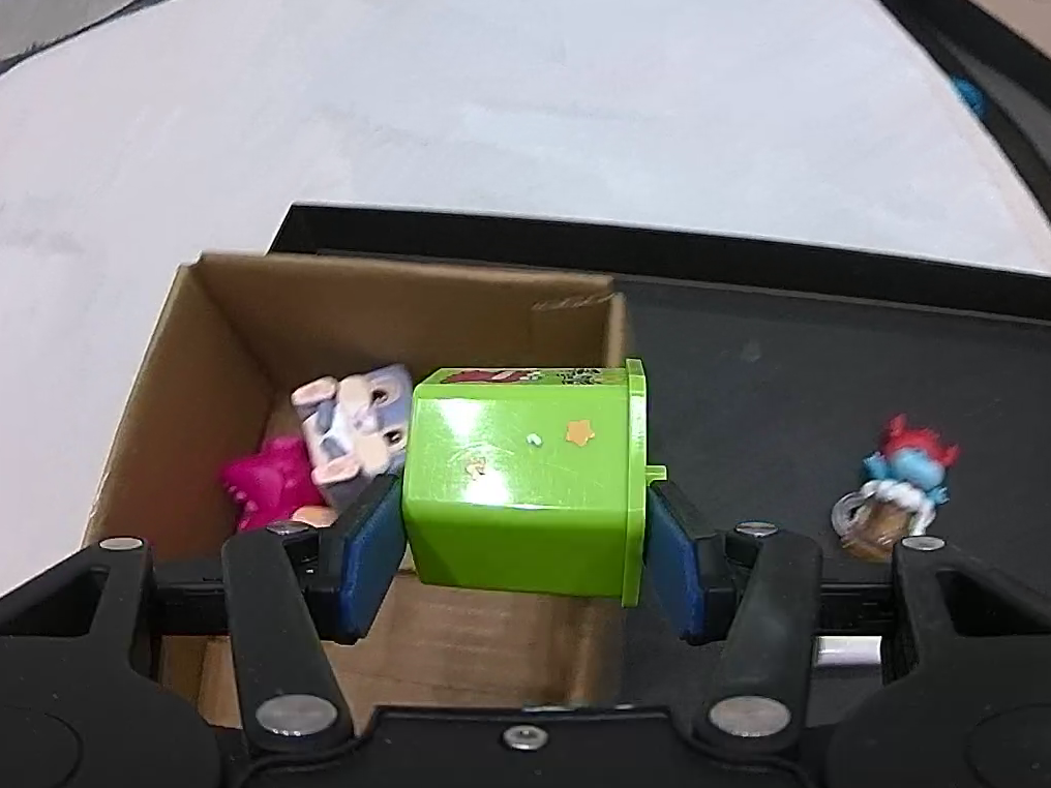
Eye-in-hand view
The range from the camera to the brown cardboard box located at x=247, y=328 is 11 inches.
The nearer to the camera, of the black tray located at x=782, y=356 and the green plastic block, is the green plastic block.
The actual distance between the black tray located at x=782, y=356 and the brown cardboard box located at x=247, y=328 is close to 9 inches.
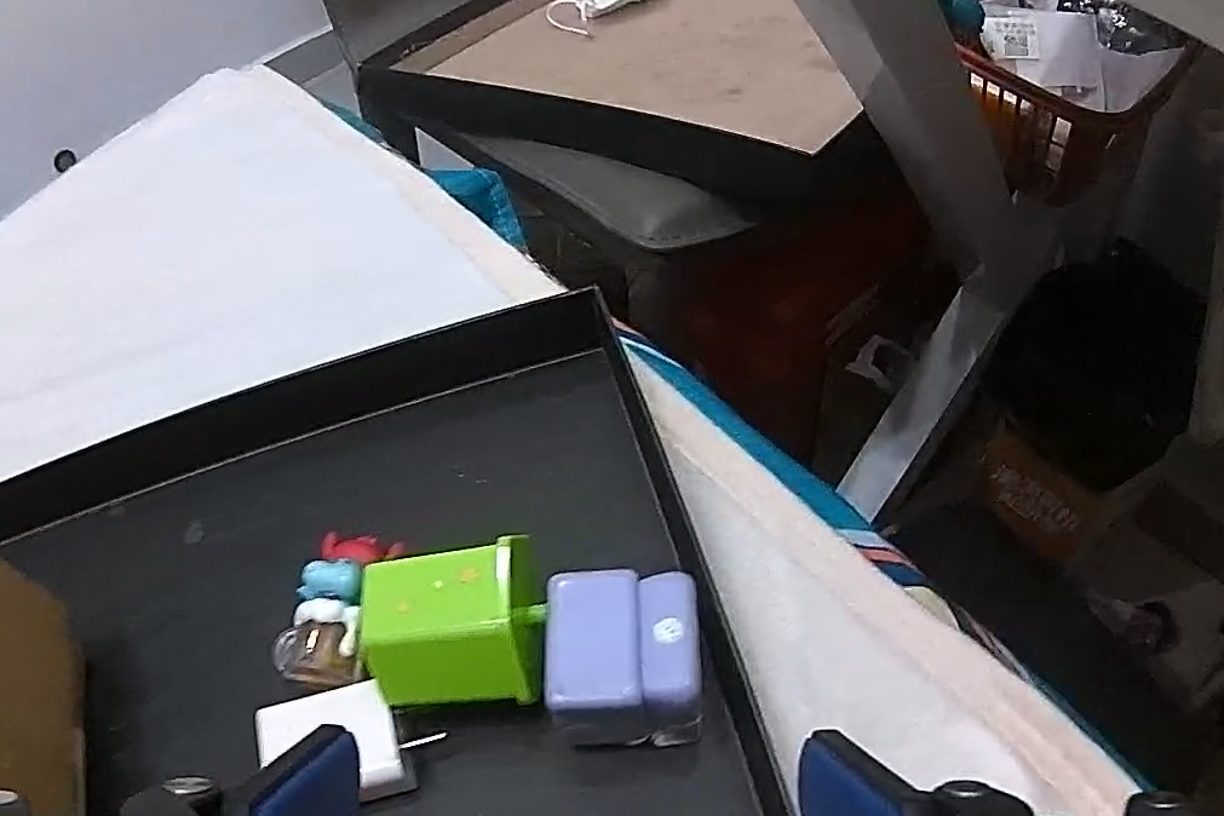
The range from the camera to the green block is 10 inches.
